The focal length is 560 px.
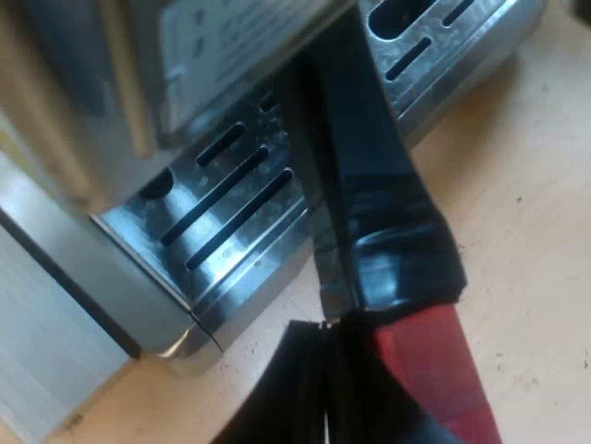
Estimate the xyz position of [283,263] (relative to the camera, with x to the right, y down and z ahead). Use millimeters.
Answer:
(-9, 12, 250)

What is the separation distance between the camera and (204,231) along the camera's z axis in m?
0.25

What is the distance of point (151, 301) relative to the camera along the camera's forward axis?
237mm

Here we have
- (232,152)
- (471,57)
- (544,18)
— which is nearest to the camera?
(232,152)

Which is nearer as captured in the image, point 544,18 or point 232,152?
point 232,152

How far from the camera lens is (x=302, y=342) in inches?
4.11

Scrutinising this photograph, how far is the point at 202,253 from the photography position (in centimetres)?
24.5

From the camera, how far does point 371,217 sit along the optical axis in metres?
0.11

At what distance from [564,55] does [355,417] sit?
383 mm

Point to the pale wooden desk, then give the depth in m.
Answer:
[526,185], 0.357 m

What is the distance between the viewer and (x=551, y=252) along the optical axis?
0.35 m

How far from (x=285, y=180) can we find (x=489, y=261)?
0.15 m

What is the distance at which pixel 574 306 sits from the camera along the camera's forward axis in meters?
0.34

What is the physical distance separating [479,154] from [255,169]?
166 millimetres

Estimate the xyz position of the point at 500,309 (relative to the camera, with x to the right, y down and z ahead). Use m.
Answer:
(0.116, 0.043, 0.332)

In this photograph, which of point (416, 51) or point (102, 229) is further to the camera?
point (416, 51)

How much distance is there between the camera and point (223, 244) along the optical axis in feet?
0.81
